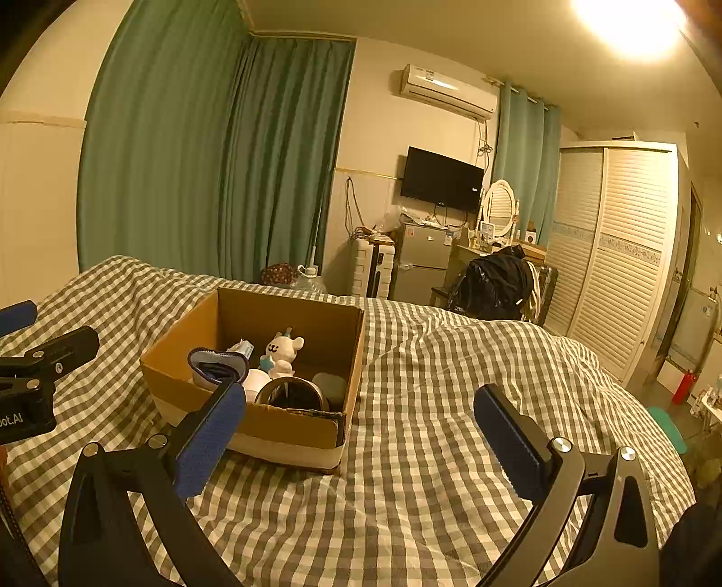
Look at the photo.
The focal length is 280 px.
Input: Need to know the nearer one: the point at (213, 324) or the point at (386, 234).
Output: the point at (213, 324)
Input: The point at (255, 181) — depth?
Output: 209 centimeters
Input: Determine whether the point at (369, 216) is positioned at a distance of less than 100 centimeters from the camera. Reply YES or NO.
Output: NO
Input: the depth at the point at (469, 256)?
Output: 212 centimeters
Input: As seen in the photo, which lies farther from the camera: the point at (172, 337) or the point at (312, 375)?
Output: the point at (312, 375)
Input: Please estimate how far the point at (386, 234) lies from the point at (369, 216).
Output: 24 centimeters
